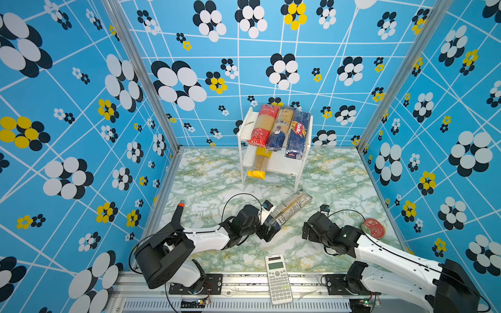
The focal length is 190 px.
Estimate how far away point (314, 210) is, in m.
0.951
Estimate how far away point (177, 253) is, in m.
0.443
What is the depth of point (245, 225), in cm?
68.5
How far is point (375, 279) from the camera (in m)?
0.595
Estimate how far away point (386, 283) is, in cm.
56.2
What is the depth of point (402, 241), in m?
0.898
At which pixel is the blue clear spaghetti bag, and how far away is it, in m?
(281, 124), 0.808 m
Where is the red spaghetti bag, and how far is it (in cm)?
(259, 136), 74.1 cm
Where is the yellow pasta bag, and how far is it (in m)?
(263, 156), 0.925 m
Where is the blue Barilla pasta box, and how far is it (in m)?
(299, 125), 0.789 m
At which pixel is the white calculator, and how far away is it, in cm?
(278, 278), 75.1 cm
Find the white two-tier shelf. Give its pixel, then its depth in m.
(276, 164), 0.924 m
